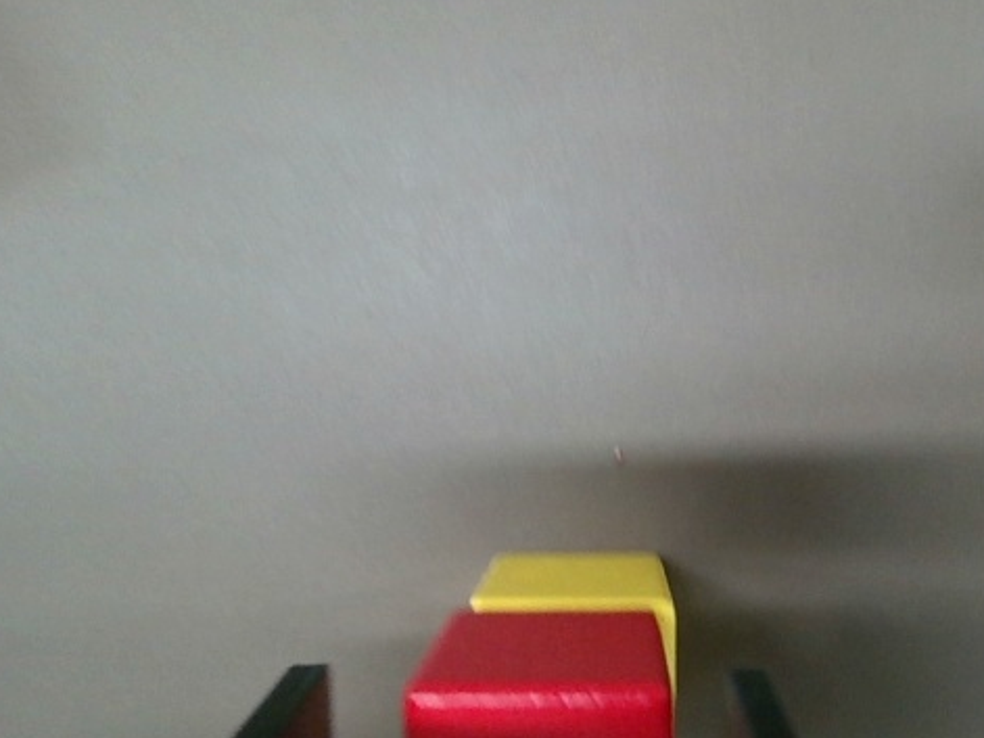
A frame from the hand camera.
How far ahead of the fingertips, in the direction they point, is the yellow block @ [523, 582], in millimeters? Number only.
54
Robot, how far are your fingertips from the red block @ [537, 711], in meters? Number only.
0.015
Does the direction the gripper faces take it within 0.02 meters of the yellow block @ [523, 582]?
Yes
